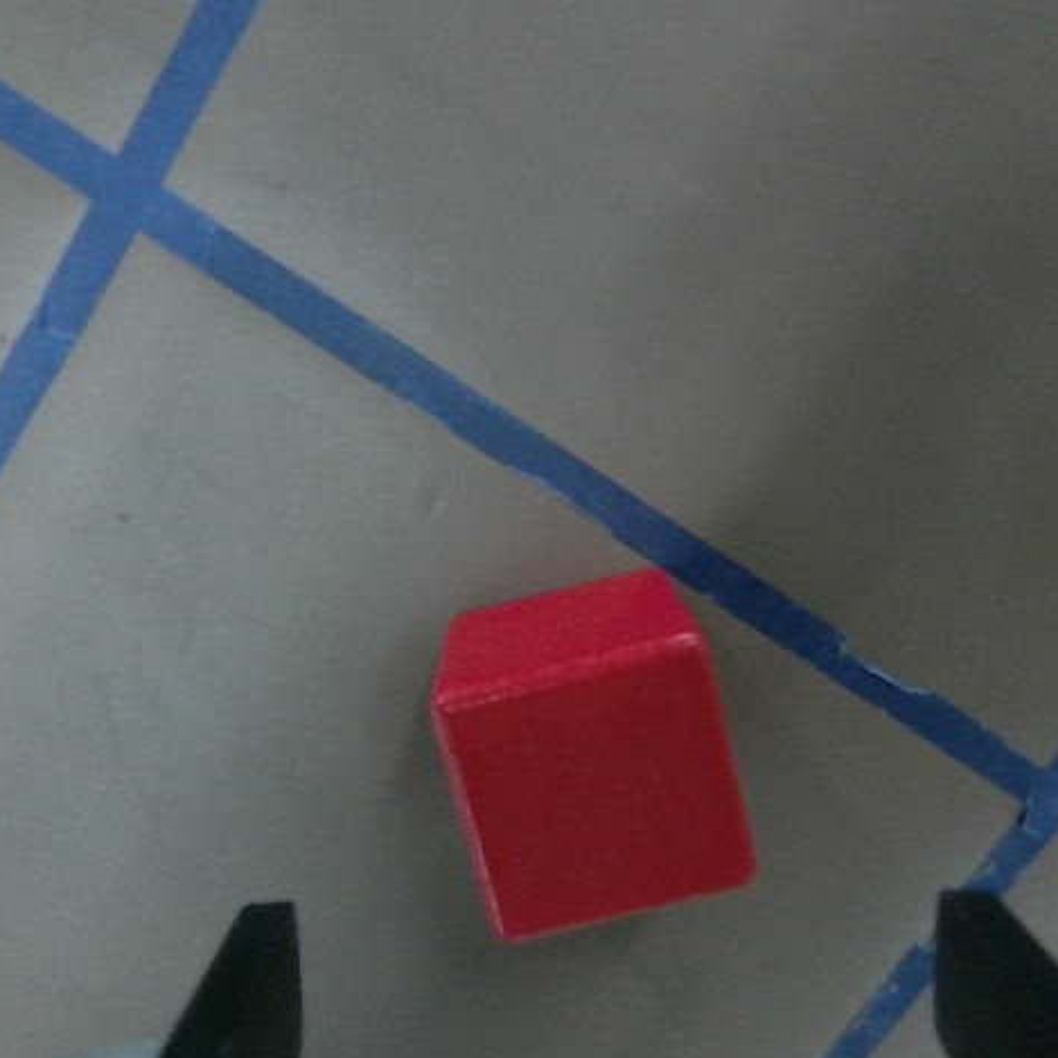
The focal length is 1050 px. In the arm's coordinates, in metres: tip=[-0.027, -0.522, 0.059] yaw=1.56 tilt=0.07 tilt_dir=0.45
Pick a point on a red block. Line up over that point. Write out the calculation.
Red block: pixel (589, 754)
Going straight down, the gripper lands at: (593, 845)
Gap right in the picture ≈ 0.000 m
Gap up in the picture ≈ 0.017 m
Picture right, in the arm's axes = (cos(yaw), sin(yaw)) = (cos(1.56), sin(1.56)) = (0.011, 1.000)
Picture up, in the arm's axes = (-sin(yaw), cos(yaw)) = (-1.000, 0.011)
Move = gap right × picture right + gap up × picture up = 0.000 × (0.011, 1.000) + 0.017 × (-1.000, 0.011) = (-0.017, 0.000) m
Goal = tip + move = (-0.027, -0.522) + (-0.017, 0.000) = (-0.044, -0.522) m
Distance to move = √((-0.017)² + 0.000²) = 0.017 m
Already lined up (within 0.02 m)? 0.017 < 0.02, so yes
